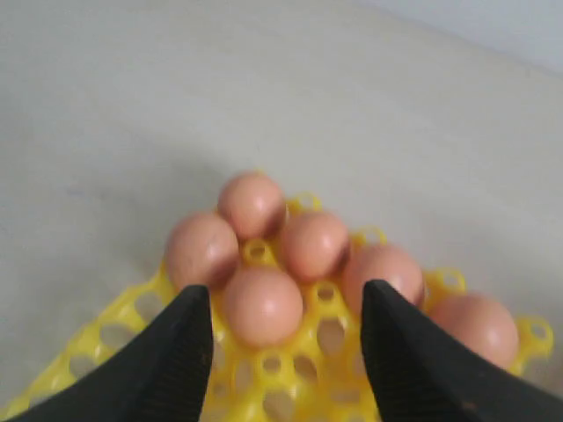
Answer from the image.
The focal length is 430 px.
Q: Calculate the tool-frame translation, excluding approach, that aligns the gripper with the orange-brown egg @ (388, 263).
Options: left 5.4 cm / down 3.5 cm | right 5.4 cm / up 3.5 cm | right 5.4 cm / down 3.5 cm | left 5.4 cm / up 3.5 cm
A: right 5.4 cm / down 3.5 cm
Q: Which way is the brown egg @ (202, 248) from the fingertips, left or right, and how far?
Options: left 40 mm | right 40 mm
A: left 40 mm
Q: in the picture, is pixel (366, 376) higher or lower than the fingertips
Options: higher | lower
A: lower
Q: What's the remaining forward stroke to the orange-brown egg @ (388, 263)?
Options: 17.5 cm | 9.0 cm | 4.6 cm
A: 9.0 cm
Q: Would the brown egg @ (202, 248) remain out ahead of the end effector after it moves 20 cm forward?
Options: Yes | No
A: No
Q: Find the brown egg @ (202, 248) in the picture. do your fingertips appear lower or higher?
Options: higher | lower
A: lower
